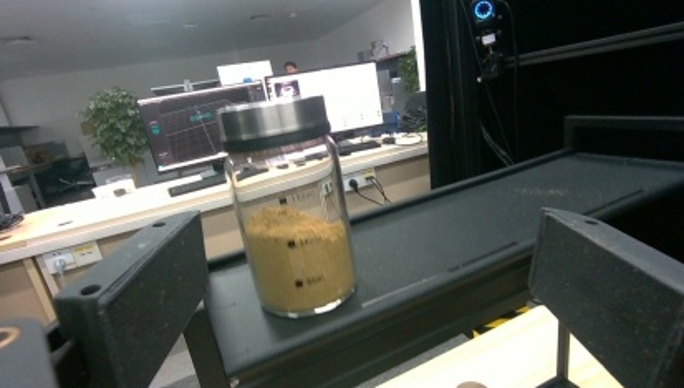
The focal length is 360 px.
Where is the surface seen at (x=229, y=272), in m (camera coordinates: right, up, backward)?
(-0.078, -0.055, -0.248)

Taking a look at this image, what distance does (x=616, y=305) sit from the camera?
0.232 ft

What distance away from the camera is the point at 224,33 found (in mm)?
4695

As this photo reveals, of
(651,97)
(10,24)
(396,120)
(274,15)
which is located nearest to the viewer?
(651,97)

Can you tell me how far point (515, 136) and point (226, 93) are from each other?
1321 mm

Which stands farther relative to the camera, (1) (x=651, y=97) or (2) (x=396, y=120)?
(2) (x=396, y=120)

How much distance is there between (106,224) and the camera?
1279 mm

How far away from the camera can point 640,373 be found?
66 mm

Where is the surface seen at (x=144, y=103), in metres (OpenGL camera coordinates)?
(-0.901, 0.413, -1.622)

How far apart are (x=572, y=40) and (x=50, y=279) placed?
6.173 ft

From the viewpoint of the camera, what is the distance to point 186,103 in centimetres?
169.4

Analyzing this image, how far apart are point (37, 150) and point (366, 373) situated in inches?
220.15

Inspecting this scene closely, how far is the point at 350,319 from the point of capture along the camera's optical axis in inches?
6.88

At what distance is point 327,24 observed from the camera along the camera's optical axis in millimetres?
5272

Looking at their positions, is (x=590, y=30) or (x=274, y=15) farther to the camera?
(x=274, y=15)

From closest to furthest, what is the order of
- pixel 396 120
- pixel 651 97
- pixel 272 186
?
pixel 272 186, pixel 651 97, pixel 396 120

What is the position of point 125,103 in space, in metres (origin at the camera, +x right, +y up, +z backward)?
(-1.920, 0.799, -3.132)

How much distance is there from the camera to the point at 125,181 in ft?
5.580

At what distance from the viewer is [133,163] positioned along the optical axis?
10.332 ft

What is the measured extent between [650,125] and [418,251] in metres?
0.263

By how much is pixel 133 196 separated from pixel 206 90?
1.966 ft

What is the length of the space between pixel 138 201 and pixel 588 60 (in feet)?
5.559

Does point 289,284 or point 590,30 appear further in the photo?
point 590,30
